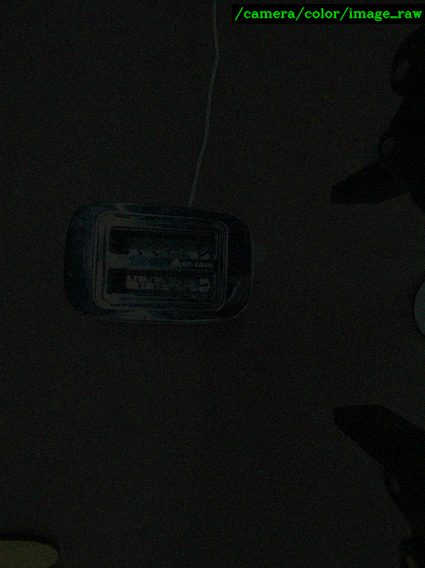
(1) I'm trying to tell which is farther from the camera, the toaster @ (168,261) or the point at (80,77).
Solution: the point at (80,77)
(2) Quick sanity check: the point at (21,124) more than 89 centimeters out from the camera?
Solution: no
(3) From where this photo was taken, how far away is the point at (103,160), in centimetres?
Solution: around 60.5 centimeters
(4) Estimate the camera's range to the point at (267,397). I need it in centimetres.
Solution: around 65.2 centimeters
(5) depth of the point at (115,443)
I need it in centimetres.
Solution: around 60.0 centimeters
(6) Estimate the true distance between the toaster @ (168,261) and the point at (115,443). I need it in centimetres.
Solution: around 36.6 centimeters
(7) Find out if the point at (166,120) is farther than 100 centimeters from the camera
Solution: no
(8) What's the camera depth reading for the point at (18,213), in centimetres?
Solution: around 58.0 centimeters
